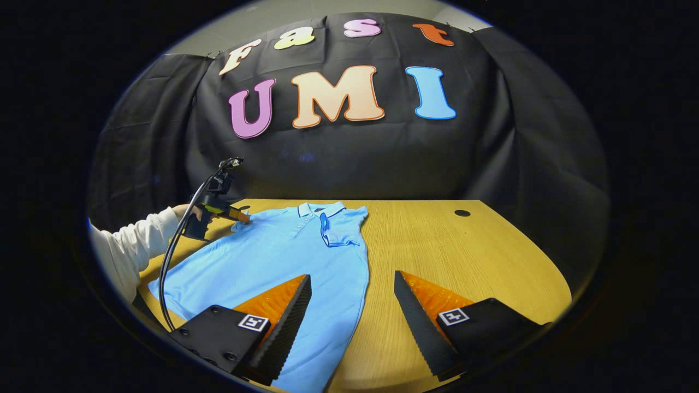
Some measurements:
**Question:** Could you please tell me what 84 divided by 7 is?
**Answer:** It is 12.

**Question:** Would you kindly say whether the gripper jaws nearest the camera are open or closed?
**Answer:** The gripper jaws are open.

**Question:** So how far is the point near (273,256) from the folded sleeve near (335,232)? I need it in meters.
**Answer:** 0.162

**Question:** what depth is the point at (410,193) at
I need it in meters.
**Answer:** 0.664

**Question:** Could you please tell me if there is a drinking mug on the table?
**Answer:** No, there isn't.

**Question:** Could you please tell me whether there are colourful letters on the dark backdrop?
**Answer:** Yes, there are.

**Question:** Guess how far the folded sleeve near (335,232) is from the lens. I need it in meters.
**Answer:** 0.415

**Question:** Please tell me the depth of the point near (273,256) as seen from the camera. I need it in meters.
**Answer:** 0.335

